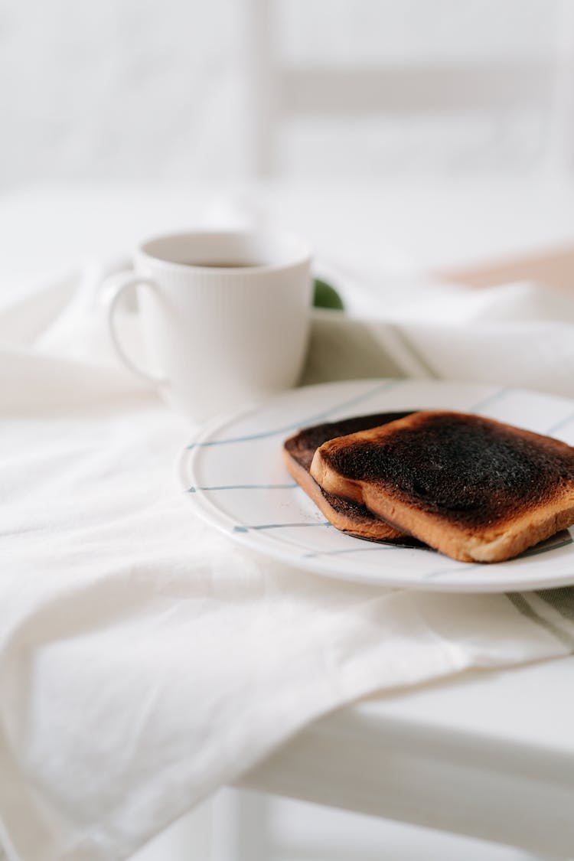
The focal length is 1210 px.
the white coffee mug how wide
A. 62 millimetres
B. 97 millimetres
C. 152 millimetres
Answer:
B. 97 millimetres
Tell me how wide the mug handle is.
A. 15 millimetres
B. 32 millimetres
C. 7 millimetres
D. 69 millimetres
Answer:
B. 32 millimetres
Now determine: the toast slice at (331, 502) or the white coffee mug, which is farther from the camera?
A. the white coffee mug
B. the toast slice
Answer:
A. the white coffee mug
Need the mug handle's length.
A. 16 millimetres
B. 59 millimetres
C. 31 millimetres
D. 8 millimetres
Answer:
B. 59 millimetres
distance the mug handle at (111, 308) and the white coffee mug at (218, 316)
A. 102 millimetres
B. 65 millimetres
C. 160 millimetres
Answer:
B. 65 millimetres
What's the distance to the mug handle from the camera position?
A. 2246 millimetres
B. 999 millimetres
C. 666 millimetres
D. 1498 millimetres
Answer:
C. 666 millimetres
